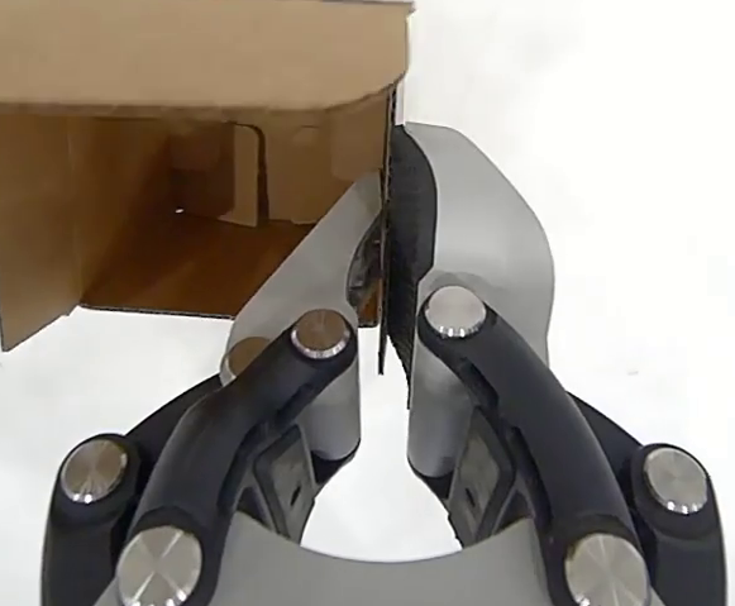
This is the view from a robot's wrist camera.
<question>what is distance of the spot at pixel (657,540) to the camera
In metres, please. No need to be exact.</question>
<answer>0.07 m</answer>
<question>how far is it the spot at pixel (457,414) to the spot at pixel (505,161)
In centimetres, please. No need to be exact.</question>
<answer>17 cm</answer>
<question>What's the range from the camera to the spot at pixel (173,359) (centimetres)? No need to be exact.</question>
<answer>28 cm</answer>
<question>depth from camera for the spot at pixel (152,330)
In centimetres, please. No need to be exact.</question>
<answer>27 cm</answer>
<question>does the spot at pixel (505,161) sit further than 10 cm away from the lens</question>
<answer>yes</answer>
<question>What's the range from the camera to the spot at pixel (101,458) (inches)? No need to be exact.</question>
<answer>3 in</answer>
